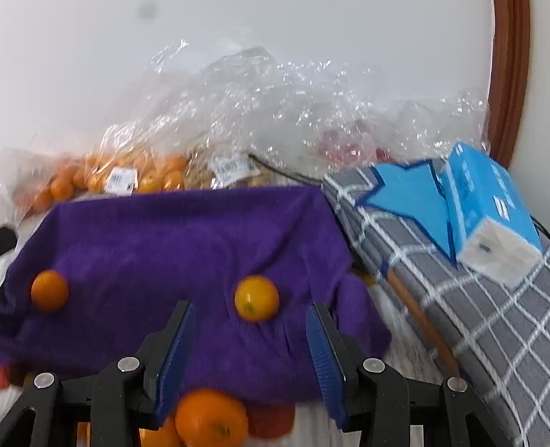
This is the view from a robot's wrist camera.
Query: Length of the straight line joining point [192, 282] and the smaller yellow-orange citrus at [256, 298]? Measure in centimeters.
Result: 7.4
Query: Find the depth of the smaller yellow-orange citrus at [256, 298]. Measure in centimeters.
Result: 20.1
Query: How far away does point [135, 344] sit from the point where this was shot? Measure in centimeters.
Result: 19.4
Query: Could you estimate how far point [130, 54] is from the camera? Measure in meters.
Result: 0.351
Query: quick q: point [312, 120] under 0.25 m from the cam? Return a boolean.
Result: false
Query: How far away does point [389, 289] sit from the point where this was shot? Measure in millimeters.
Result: 229
